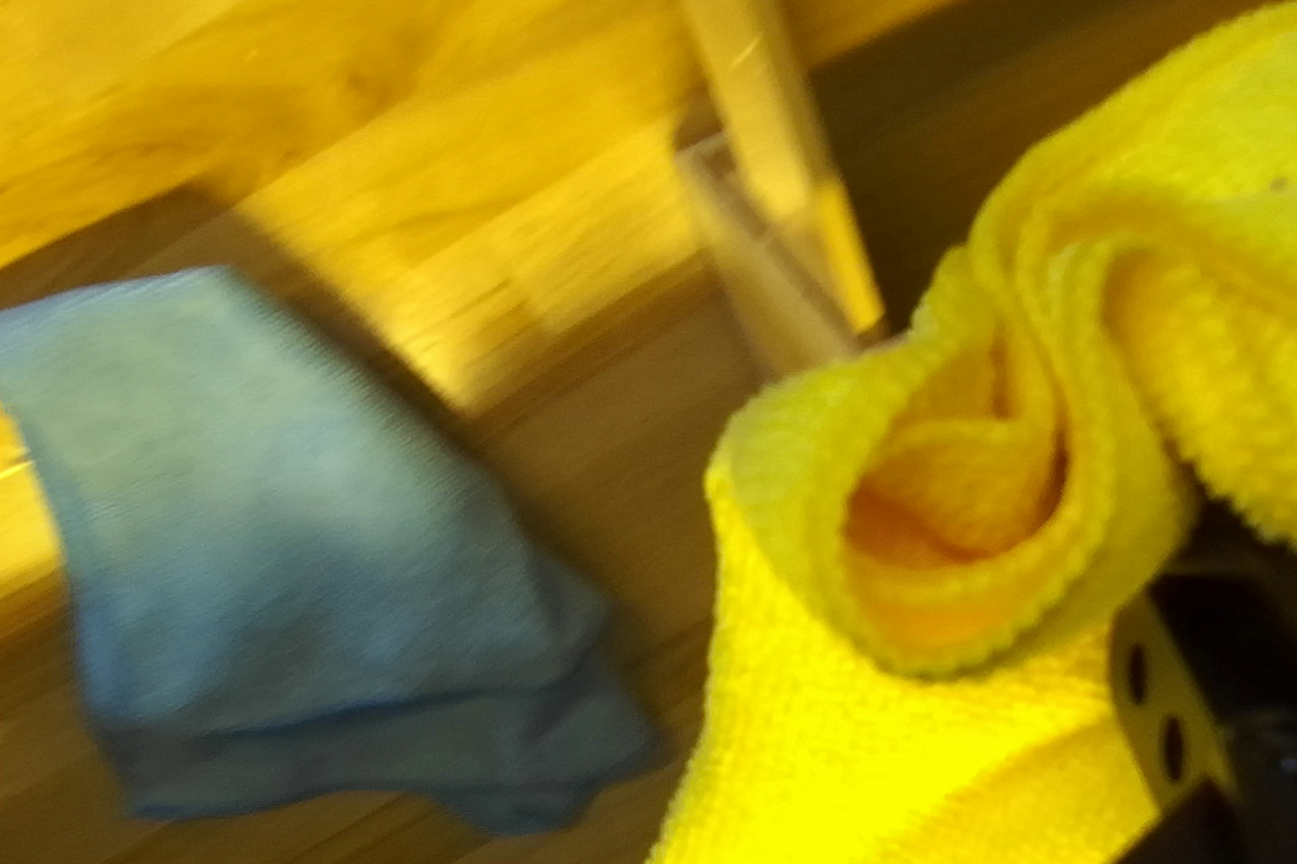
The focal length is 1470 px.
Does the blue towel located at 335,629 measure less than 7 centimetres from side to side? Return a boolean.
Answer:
False
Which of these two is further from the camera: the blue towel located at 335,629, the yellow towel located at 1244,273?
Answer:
The blue towel.
